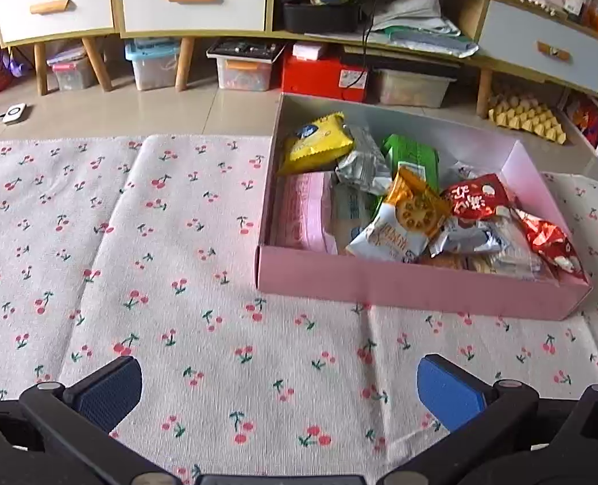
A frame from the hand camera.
From where the camera sits, does the spot at pixel (x=524, y=328) lie nearer than the spot at pixel (x=380, y=91)? Yes or no?
Yes.
Please tell me the depth of the spot at pixel (x=324, y=26) as seen from the camera. [inches]
36.8 in.
In this image, which is closer: the spot at pixel (x=217, y=422) or the spot at pixel (x=149, y=255)?
The spot at pixel (x=217, y=422).
